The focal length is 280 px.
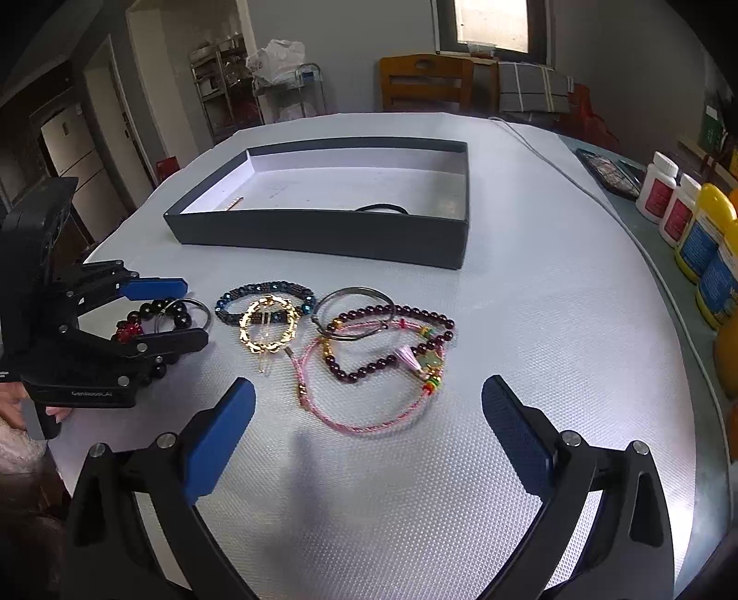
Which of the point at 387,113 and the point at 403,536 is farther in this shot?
the point at 387,113

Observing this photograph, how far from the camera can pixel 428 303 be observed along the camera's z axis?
0.583ft

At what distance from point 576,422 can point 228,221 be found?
0.289 m

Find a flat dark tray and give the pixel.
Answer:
[609, 173]

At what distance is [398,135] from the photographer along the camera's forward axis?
405mm

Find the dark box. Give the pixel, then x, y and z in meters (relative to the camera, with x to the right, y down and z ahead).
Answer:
(323, 231), at (-0.031, -0.052, 0.200)

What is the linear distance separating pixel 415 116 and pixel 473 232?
0.425 metres

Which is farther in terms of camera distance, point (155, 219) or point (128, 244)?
point (155, 219)

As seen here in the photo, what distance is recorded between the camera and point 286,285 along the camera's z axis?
195mm

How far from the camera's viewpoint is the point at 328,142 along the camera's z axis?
12.10 inches

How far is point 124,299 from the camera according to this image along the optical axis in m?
0.223

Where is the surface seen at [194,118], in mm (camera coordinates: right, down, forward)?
(-1524, -1647, 1790)

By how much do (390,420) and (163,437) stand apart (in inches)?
4.04

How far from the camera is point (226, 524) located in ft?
0.323

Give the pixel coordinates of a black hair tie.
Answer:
(383,210)

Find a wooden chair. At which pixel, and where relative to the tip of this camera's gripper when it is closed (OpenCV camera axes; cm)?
(425,83), offset (25.8, -99.0, 81.6)

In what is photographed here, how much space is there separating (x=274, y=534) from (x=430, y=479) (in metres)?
0.080

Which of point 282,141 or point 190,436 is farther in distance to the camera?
point 282,141

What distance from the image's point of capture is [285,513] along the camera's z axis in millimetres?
104

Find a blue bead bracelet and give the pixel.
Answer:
[296, 288]

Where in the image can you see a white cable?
[598,200]

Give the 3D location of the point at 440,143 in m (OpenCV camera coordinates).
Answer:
(0.083, -0.176, 0.271)

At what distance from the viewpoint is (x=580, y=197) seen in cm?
25.3
